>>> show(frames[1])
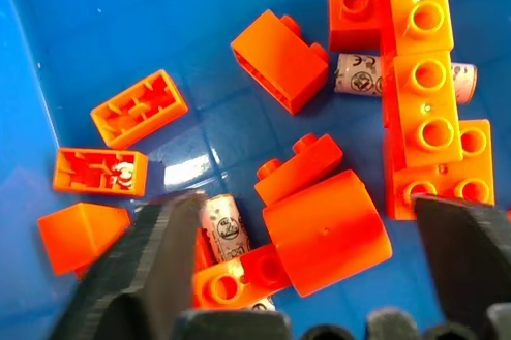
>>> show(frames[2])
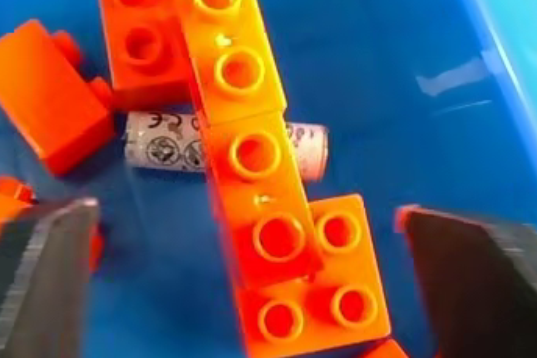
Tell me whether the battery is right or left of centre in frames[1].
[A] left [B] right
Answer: B
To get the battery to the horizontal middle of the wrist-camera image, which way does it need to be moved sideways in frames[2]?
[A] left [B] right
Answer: B
